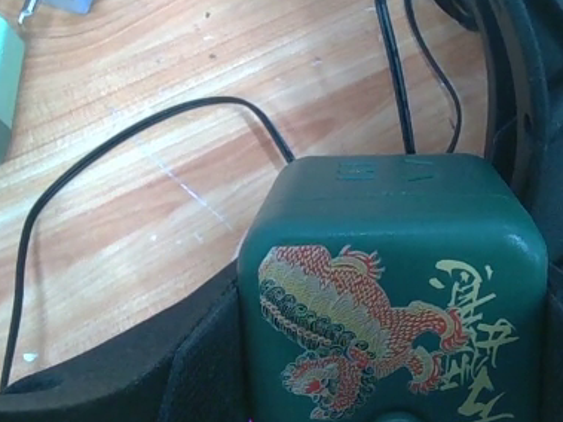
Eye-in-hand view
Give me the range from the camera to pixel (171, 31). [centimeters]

24.5 centimeters.

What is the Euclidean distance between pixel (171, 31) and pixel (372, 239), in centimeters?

16.3 centimeters.

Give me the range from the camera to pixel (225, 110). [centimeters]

24.0 centimeters.

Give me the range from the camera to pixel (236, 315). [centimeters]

12.1 centimeters.

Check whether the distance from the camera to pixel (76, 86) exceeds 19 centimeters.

Yes.

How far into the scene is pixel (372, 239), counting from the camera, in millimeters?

109 millimeters.

